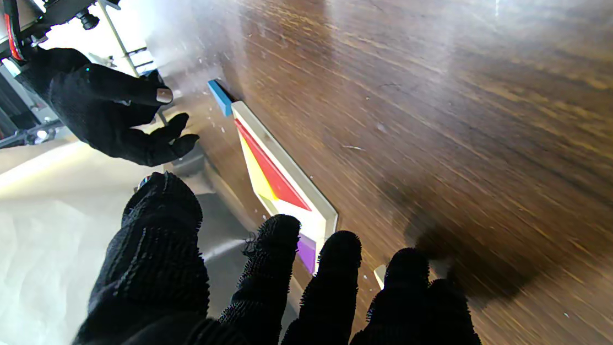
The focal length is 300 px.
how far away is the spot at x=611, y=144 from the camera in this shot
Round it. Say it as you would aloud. three inches
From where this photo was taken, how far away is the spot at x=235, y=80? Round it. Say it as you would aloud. twelve inches
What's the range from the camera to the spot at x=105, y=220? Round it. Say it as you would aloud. twenty-nine inches
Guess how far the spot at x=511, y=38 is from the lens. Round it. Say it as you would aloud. three inches
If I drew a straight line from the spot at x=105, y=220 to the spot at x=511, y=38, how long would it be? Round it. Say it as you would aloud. thirty-four inches
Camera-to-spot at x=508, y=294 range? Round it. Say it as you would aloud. five inches
